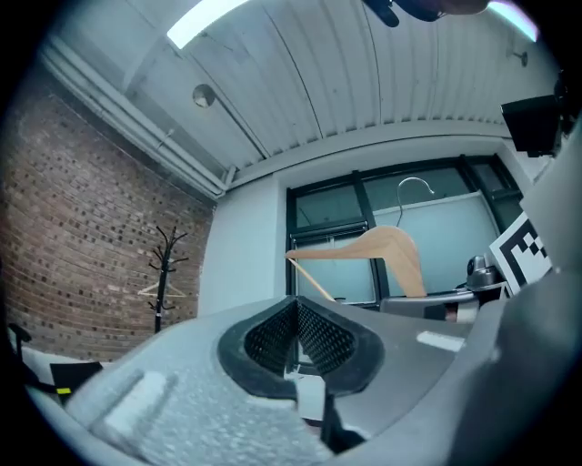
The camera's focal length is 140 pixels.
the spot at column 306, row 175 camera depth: 1.6 m
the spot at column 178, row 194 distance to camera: 1.4 m
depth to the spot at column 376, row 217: 1.3 m
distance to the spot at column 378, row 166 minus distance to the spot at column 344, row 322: 1.4 m
